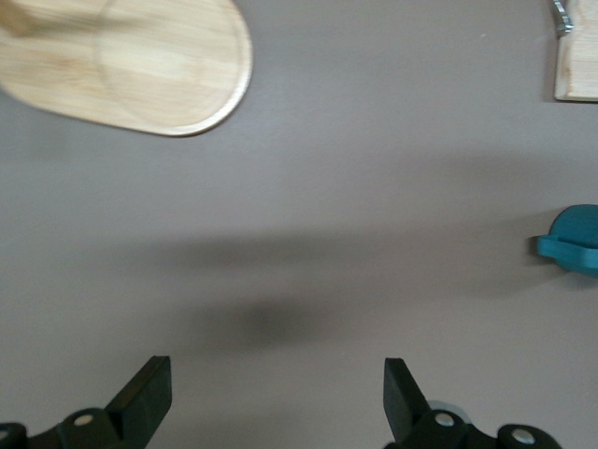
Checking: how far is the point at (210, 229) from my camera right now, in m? 0.340
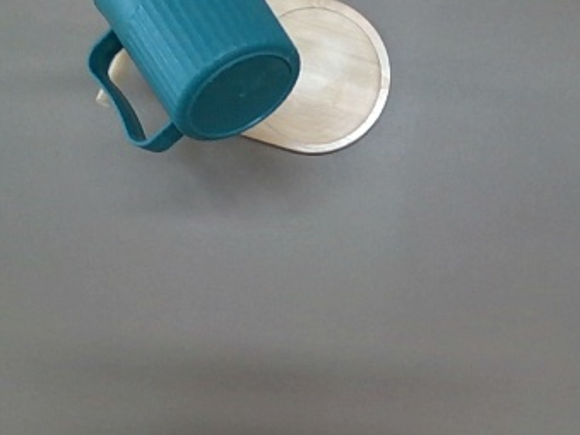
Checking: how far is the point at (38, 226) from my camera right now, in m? 0.616
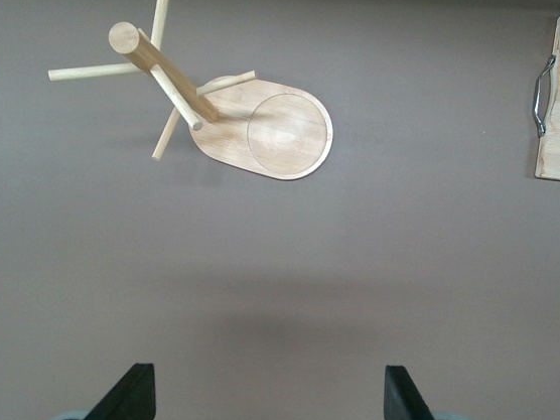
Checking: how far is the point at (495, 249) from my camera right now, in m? 0.582
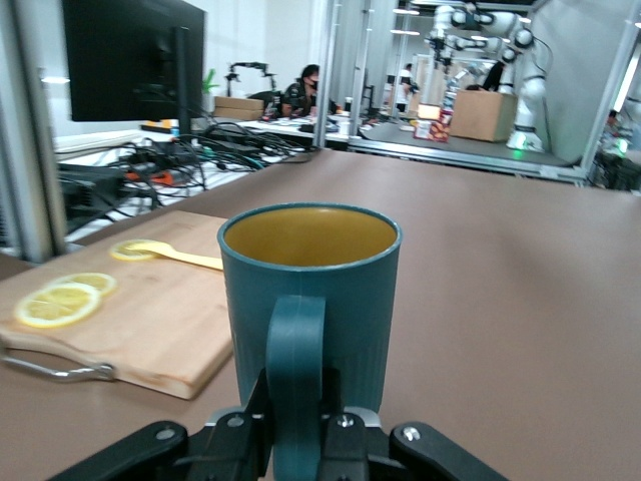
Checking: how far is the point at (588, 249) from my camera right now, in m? 0.683
